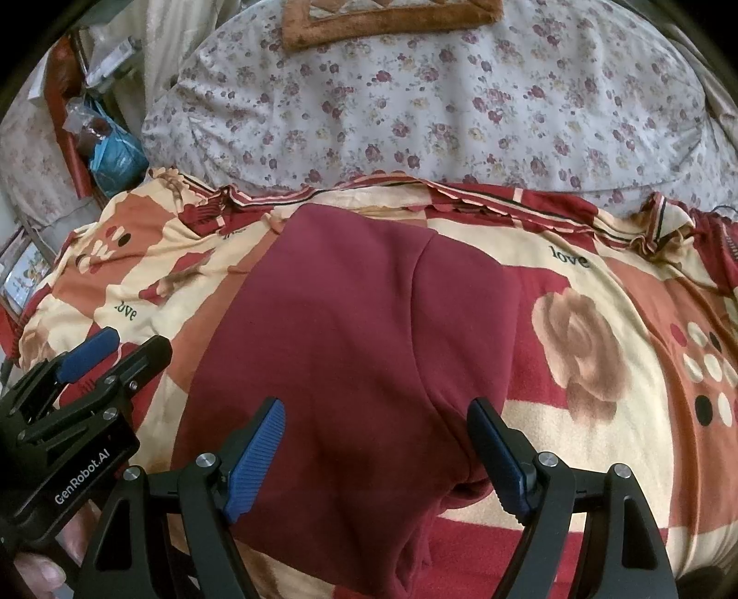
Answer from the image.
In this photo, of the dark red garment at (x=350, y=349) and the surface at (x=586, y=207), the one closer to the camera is the dark red garment at (x=350, y=349).
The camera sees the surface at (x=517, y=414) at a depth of seventeen centimetres.
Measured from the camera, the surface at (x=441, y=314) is sixteen centimetres away.
